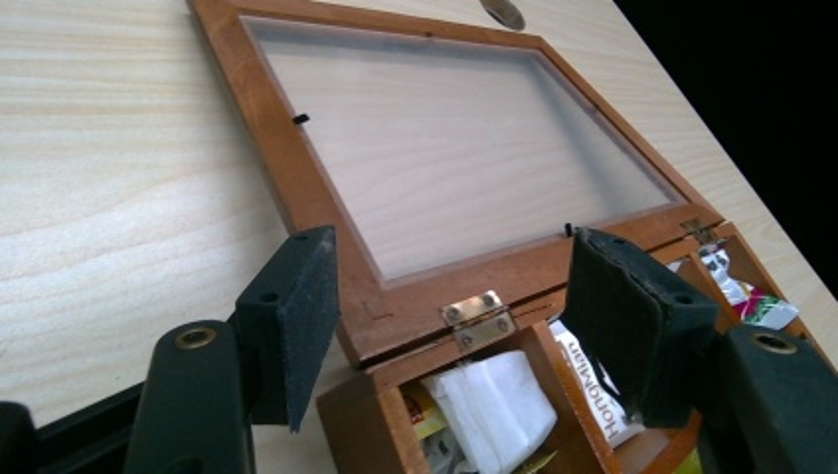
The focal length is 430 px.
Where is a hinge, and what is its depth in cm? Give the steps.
Position in the image: (479, 318)
Endpoints: (468, 298), (490, 343)
Size in the image = √((490 - 468)² + (343 - 298)²) = 50 px
Actual size ≈ 1.6 cm
Depth = focal length × actual size / size in the image = 430 × 1.6 / 50 = 13.8 cm
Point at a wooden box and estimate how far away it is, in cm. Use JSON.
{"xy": [443, 143], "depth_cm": 25.0}
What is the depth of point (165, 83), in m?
0.182
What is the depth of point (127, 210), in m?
0.151
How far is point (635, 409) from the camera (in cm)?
7.4
